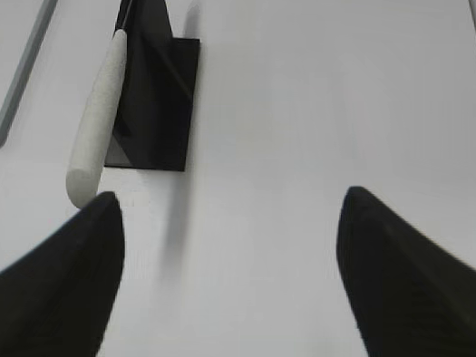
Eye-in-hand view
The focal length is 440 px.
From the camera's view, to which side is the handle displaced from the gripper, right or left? left
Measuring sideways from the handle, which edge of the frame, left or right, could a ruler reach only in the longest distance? right
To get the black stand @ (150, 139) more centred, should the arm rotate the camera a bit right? no
